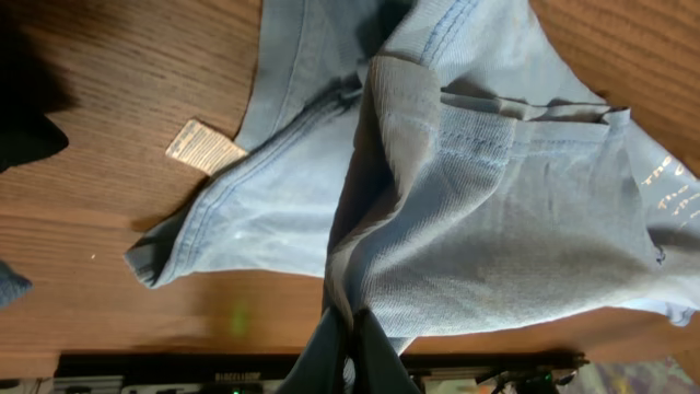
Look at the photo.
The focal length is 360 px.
Using depth, how far is the point at [206, 84] from the point at [176, 282]?
Answer: 0.166 m
Distance of the point at [364, 16] from the lens?
Answer: 0.139 m
What's the straight distance from the point at [364, 16] over to the point at [625, 196]?
Answer: 0.226 m
Find the distance between the point at [18, 137] and the camera.
Answer: 0.121 m
Say whether the point at [41, 172] sits closer to the lens than the point at [176, 282] does.
Answer: yes
Of the two, the point at [206, 84] and the point at [625, 196], which is closest to the camera?
Answer: the point at [206, 84]
Taking depth into account, what's the distance between the point at [41, 172] and the point at [18, 137]?
Answer: 0.056 m
